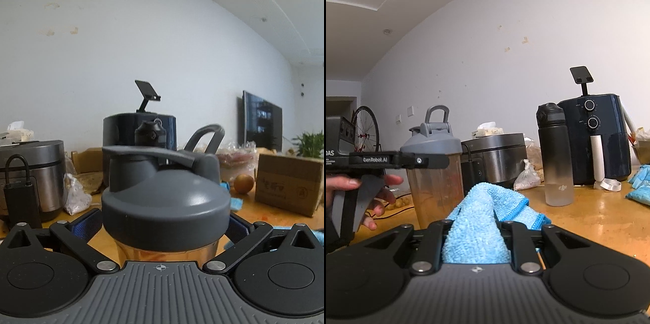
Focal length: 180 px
Depth check: is the navy air fryer at (599, 139) in front of the steel rice cooker at (494, 154) from the camera's point of view? Return a boolean.

true

Estimate the camera's range to the blue microfibre cloth at (477, 214). Measure in centimeters.

Somewhere near 9.8 cm.

Estimate how far from the lens the wooden table at (601, 224) is. Measure in centimeters.

The wooden table at (601, 224) sits about 27.6 cm away.

